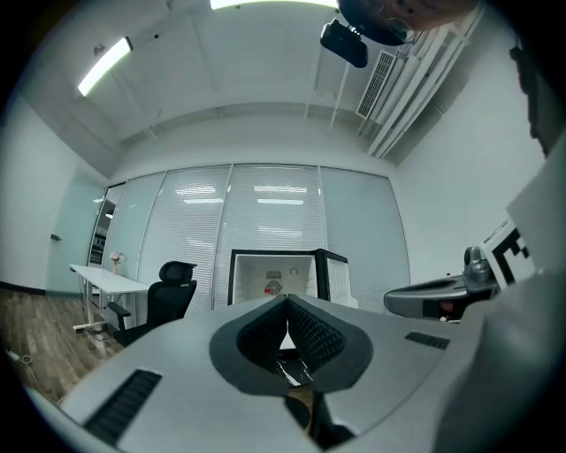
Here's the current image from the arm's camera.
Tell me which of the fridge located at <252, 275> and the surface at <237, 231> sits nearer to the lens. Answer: The fridge located at <252, 275>, by the look of it.
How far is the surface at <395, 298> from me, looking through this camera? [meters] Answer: The camera is 0.13 m from the surface at <395, 298>.
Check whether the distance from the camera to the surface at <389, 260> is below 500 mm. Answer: no
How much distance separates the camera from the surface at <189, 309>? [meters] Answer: Depth: 1.00 m.
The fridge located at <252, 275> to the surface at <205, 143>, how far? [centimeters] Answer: Around 195 cm.
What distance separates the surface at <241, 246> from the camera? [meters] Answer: It's about 1.23 m away.
